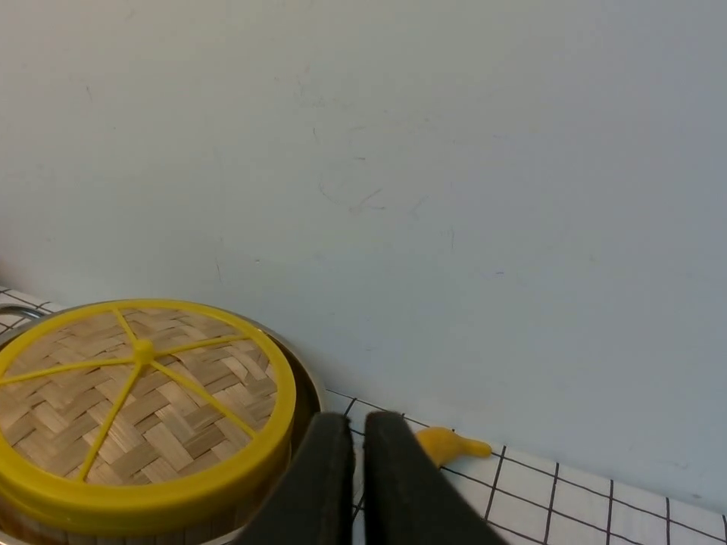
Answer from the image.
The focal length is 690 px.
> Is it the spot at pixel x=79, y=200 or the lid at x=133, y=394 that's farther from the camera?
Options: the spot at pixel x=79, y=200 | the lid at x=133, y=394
the spot at pixel x=79, y=200
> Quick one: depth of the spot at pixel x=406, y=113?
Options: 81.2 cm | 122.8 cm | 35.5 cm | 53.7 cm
53.7 cm
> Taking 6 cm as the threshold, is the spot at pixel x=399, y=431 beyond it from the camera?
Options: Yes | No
Yes
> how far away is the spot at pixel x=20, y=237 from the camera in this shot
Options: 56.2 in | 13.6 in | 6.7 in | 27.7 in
27.7 in
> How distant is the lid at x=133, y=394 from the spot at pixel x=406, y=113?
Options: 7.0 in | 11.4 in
11.4 in
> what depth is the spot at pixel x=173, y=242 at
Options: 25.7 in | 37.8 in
25.7 in
